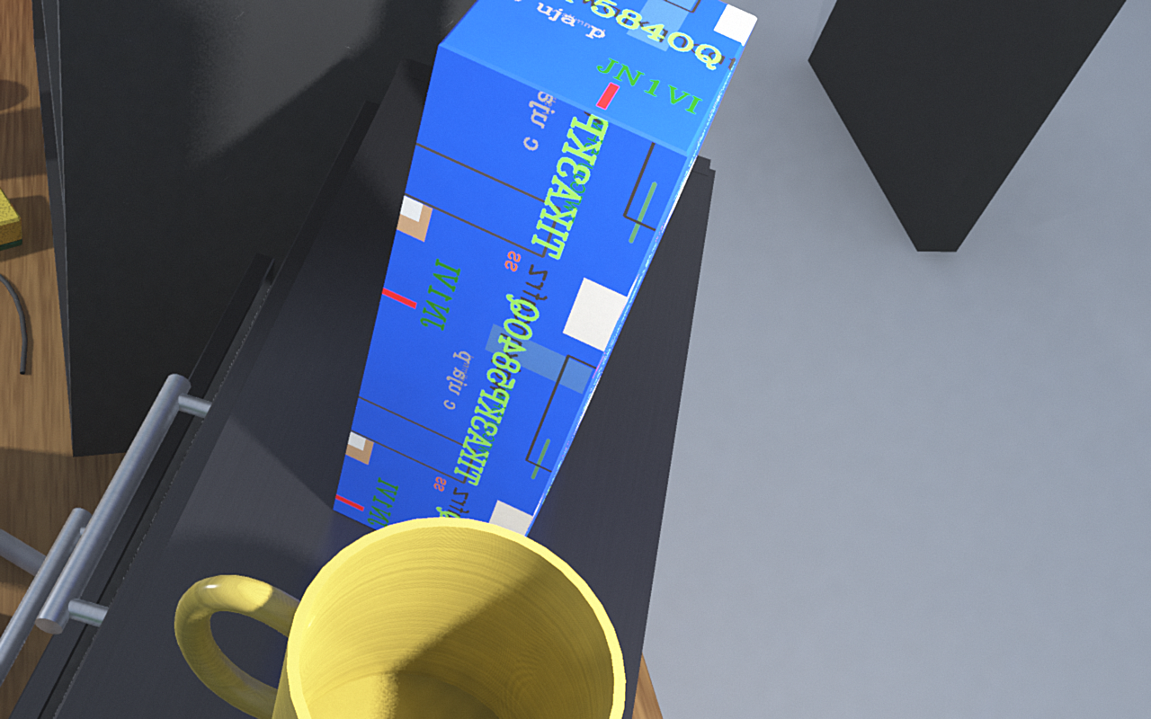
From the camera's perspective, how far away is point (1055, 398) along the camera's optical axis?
240.9cm

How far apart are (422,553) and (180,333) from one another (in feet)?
1.77

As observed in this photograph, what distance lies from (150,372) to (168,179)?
0.587 ft

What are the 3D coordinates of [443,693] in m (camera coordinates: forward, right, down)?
(0.431, -0.044, 0.113)

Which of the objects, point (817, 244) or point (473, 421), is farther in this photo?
point (817, 244)

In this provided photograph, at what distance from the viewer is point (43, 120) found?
44.17 inches

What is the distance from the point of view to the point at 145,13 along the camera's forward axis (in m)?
0.67

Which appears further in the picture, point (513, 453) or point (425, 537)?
point (513, 453)

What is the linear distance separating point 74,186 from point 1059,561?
1831mm

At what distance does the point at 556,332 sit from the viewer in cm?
37.3

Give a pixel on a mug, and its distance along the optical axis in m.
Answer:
(421,632), 0.411 m

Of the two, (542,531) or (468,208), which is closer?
(468,208)

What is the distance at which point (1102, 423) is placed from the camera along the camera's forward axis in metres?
2.40

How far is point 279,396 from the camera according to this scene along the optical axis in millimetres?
499

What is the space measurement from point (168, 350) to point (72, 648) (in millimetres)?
339

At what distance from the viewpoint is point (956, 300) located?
2.52m

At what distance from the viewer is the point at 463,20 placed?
33.0 cm

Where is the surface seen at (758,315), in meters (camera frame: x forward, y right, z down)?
(2.337, 0.335, -0.080)
